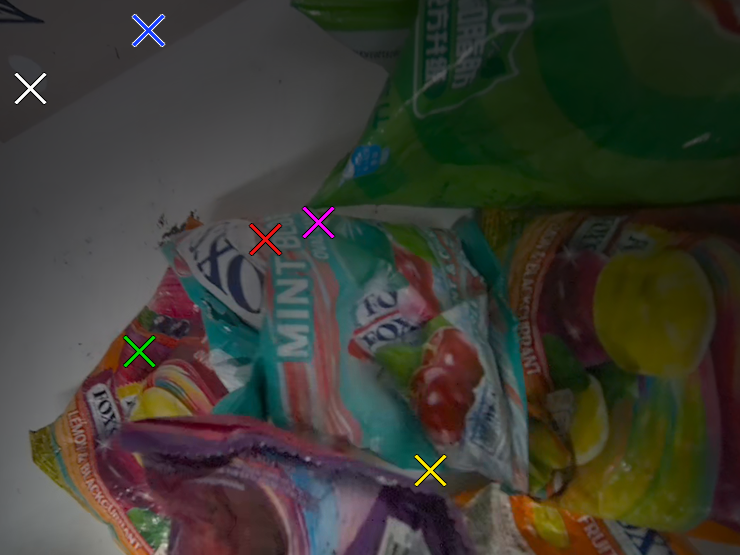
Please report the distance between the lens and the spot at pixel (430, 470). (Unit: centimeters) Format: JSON {"answer_cm": 14.5}
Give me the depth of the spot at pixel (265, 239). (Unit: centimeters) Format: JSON {"answer_cm": 15.8}
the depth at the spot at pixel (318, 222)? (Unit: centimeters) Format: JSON {"answer_cm": 16.6}
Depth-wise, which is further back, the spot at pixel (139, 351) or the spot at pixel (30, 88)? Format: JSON {"answer": "spot at pixel (30, 88)"}
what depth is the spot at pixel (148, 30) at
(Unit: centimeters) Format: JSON {"answer_cm": 33.3}
